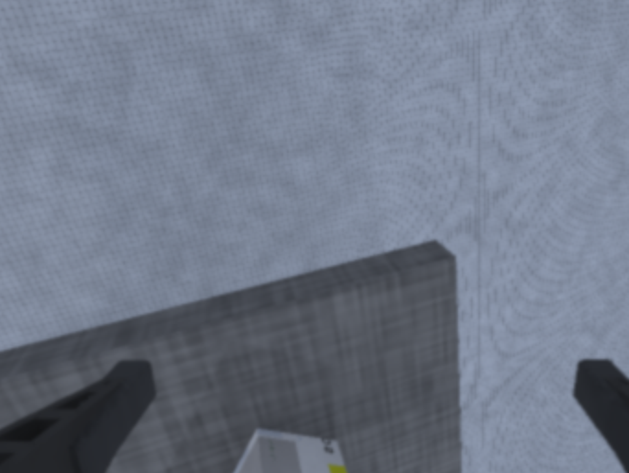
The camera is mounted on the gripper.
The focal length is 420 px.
nearer the camera? point 462,328 or point 490,81
Tell me briefly.
Answer:
In the comparison between point 462,328 and point 490,81, the closer to the camera is point 490,81.
nearer the camera? point 626,103 or point 514,356
Tell me briefly.
Answer:
In the comparison between point 626,103 and point 514,356, the closer to the camera is point 626,103.
Is point 173,293 less than 1.8 metres away from where the picture was taken? Yes or no?
Answer:
yes
In this picture, how far from the camera is point 420,131 in meters? Tell me briefly.
Answer:
The estimated depth of point 420,131 from the camera is 1.17 metres.
Straight-line distance, point 182,240 to point 514,356 in meters? Tell me briefly.
Answer:
The vector from point 182,240 to point 514,356 has a length of 1.30 metres.
How far does the camera sit from point 182,240 in meters? Tell me briefly.
Answer:
The depth of point 182,240 is 1.16 metres.
What is the true 3D distance from point 490,81 to point 173,293 in meters? Tell me briefly.
Answer:
Going straight from point 490,81 to point 173,293 covers 1.07 metres.
